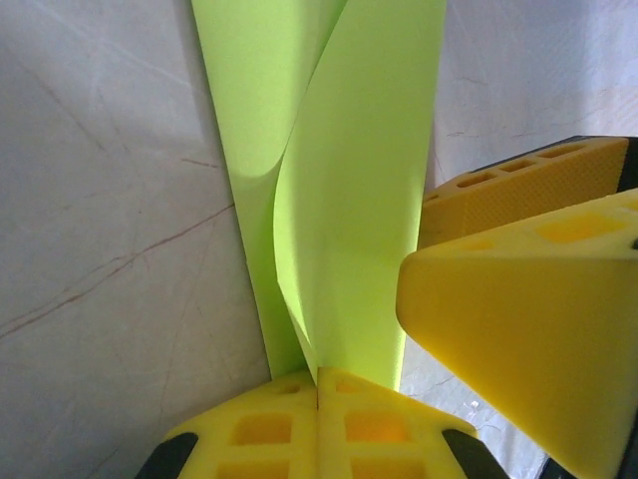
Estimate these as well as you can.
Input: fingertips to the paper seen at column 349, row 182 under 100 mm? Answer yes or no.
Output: Yes
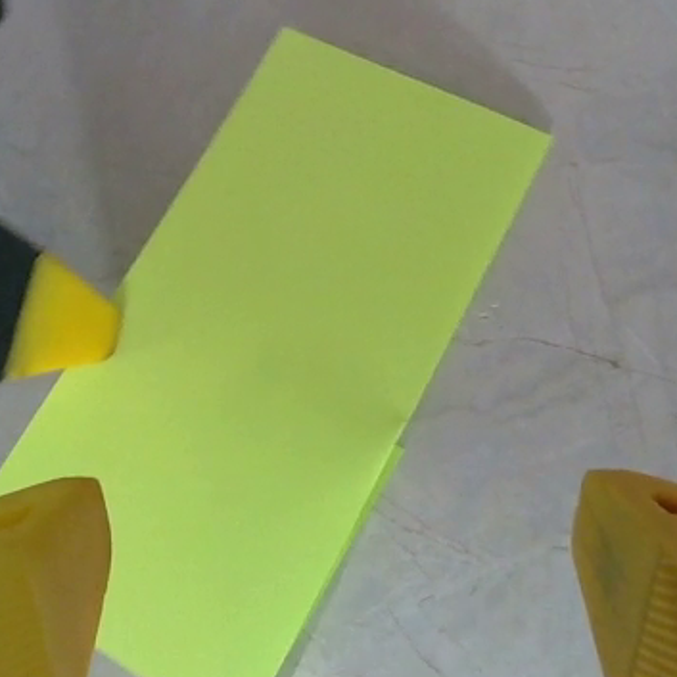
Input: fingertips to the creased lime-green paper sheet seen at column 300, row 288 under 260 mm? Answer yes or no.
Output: Yes
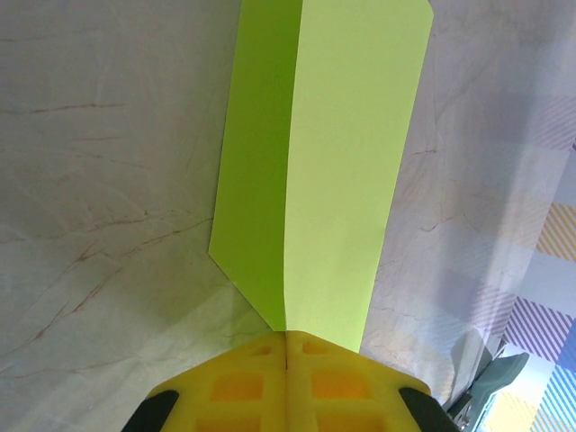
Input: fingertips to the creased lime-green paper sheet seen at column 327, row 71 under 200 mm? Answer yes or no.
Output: Yes
